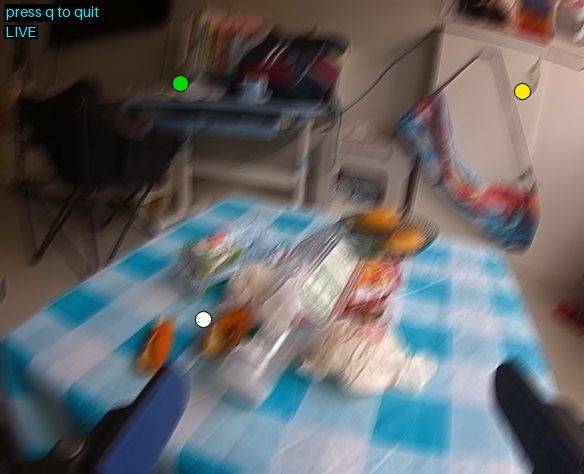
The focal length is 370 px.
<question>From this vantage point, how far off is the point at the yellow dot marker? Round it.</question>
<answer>From the viewpoint of this photo, the point at the yellow dot marker is 106 centimetres away.</answer>
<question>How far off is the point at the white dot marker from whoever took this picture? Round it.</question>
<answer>The depth of the point at the white dot marker is 34 centimetres.</answer>
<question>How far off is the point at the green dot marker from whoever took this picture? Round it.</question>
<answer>The z-distance from the camera to the point at the green dot marker is 151 centimetres.</answer>
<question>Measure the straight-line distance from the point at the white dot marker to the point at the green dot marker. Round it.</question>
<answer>As the crow flies, the point at the white dot marker to the point at the green dot marker is 146 centimetres.</answer>
